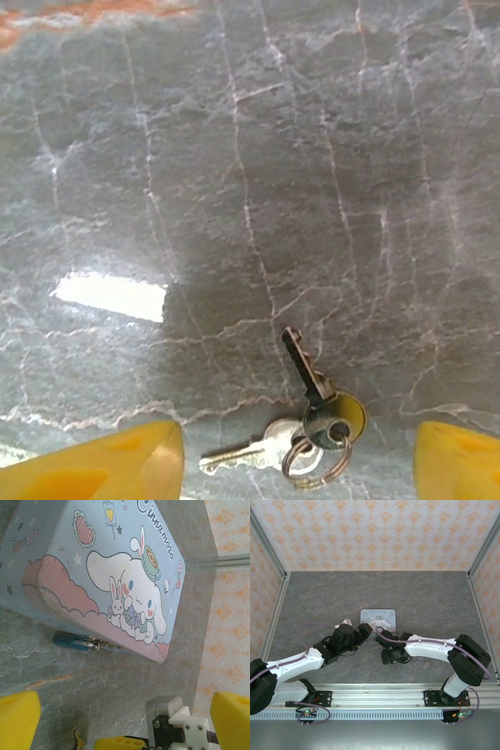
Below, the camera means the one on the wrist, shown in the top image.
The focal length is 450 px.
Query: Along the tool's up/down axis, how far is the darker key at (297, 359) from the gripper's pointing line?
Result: In the end effector frame, the vertical misalignment between the approach axis and the darker key at (297, 359) is 0.014 metres up.
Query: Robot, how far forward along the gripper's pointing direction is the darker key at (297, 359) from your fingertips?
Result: Along where the gripper points, the separation between its tips and the darker key at (297, 359) is 0.010 metres.
